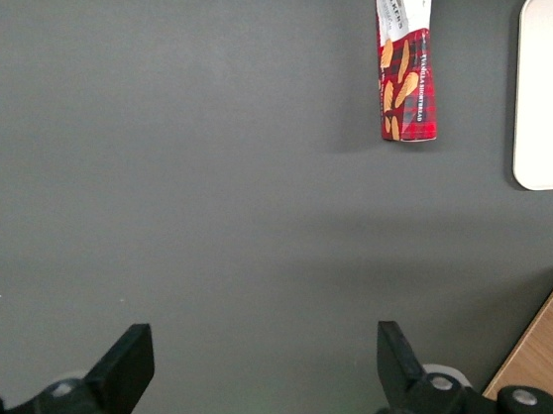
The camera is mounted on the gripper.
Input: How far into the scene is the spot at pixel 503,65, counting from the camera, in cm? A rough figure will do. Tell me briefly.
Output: The range from the camera to the spot at pixel 503,65 is 51 centimeters.
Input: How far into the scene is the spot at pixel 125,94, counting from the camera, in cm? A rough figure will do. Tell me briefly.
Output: The range from the camera to the spot at pixel 125,94 is 55 centimeters.
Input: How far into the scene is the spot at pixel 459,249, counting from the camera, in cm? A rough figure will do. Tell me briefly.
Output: The range from the camera to the spot at pixel 459,249 is 57 centimeters.
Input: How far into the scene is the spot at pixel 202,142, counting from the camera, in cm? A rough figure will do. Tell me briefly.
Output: The range from the camera to the spot at pixel 202,142 is 56 centimeters.
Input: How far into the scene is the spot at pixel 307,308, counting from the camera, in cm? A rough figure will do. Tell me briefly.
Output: The range from the camera to the spot at pixel 307,308 is 60 centimeters.
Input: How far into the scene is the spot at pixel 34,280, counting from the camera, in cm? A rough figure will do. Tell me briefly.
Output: The range from the camera to the spot at pixel 34,280 is 63 centimeters.
